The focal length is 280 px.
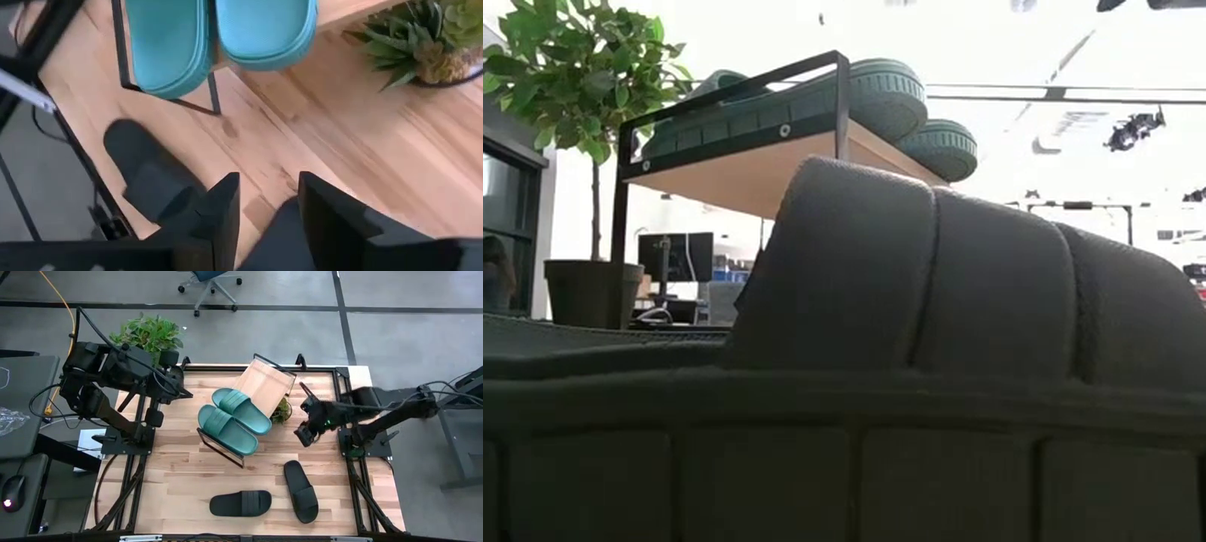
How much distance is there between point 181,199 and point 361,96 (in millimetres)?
284

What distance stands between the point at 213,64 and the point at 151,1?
8.8 centimetres

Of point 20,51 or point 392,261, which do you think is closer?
point 392,261

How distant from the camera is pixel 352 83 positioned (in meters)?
0.352

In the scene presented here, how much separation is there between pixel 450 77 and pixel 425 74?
21 mm

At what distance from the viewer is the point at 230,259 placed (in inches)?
3.19

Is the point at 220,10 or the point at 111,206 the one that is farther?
the point at 111,206

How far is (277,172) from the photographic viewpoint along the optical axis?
1.259ft

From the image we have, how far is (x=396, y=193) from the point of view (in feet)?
1.054

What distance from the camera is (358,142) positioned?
1.126 feet

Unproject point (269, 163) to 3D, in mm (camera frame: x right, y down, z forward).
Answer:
(40, 39, 390)

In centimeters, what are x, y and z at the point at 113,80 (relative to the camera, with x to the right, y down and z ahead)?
(-24.6, -10.6, 53.4)

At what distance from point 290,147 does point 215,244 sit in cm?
32.7

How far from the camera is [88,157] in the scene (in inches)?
21.52

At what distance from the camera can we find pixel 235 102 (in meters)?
0.420

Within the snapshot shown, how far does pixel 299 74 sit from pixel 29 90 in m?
0.574

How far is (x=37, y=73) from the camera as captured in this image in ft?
2.100

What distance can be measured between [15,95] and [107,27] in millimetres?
308

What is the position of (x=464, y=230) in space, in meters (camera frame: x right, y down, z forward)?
(0.243, 0.104, 0.291)

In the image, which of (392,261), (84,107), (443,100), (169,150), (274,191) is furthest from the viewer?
(84,107)

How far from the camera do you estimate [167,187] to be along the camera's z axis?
39.2cm

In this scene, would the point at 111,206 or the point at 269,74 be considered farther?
the point at 111,206

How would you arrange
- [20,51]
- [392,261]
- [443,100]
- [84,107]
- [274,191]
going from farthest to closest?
[20,51] > [84,107] > [274,191] > [443,100] > [392,261]
